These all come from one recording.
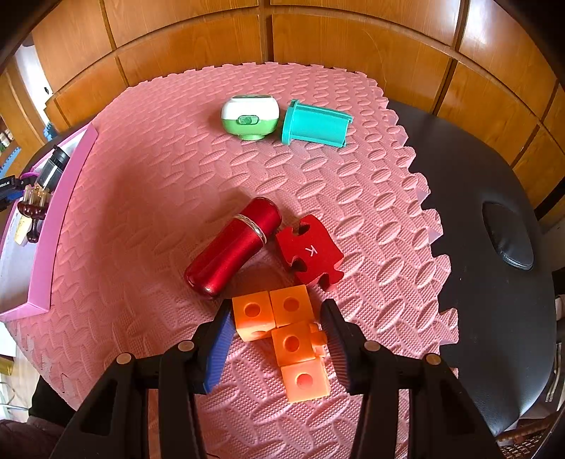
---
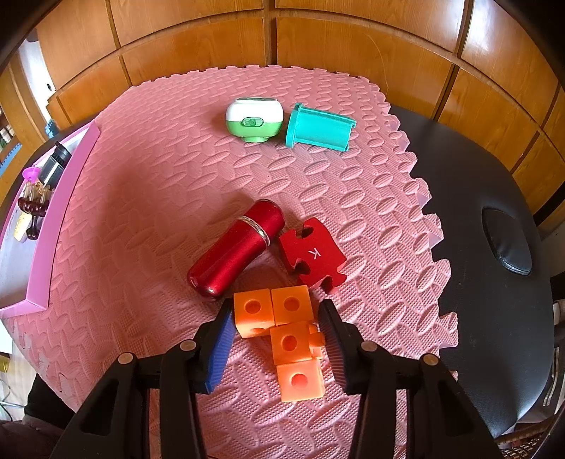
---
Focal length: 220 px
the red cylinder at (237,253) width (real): 1in
